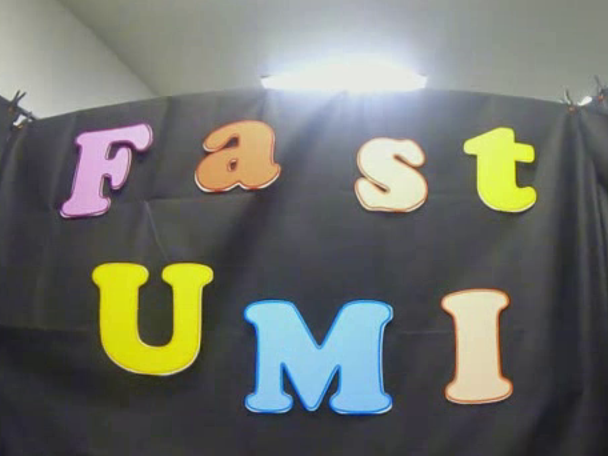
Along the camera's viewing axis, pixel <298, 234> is 102.9 cm out.
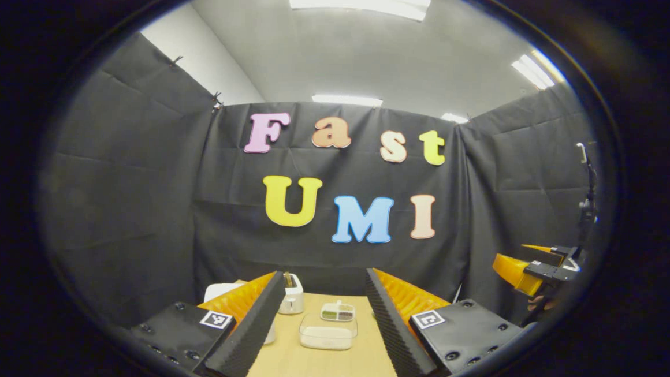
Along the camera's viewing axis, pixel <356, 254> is 107.3 cm out.
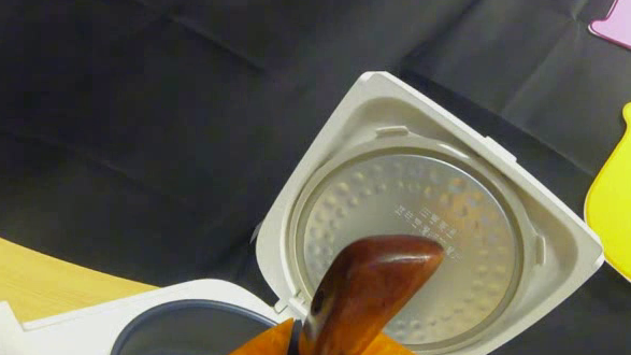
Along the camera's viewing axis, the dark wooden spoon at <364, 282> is 8.0 cm out.
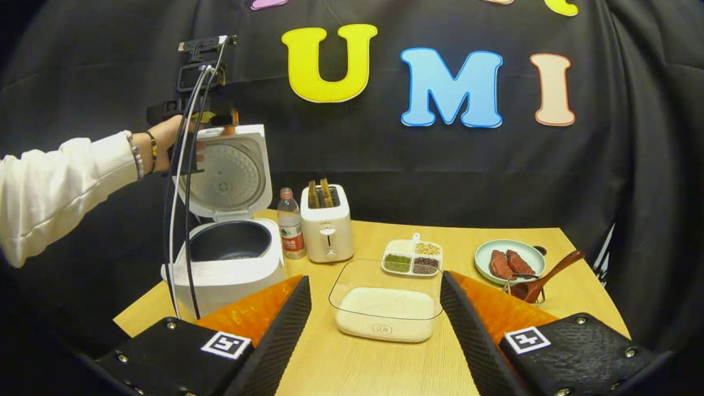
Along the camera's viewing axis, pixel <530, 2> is 49.3 cm out.
